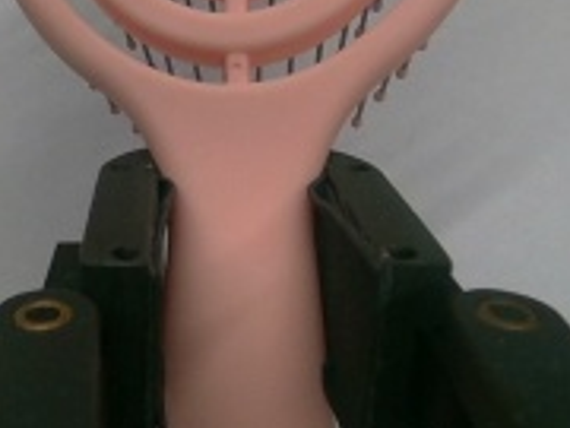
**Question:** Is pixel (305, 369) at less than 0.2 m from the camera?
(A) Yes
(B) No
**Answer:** (A) Yes

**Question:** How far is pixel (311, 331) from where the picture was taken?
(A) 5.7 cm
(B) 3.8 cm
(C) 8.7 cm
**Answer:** (C) 8.7 cm

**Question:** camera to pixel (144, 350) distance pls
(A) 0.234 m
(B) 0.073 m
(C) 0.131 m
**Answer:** (B) 0.073 m

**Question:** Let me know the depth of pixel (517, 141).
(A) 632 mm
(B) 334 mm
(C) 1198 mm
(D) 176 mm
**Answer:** (D) 176 mm

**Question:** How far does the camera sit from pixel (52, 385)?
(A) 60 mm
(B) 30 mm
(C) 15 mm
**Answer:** (A) 60 mm

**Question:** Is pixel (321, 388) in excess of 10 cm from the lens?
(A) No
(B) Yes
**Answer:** (A) No

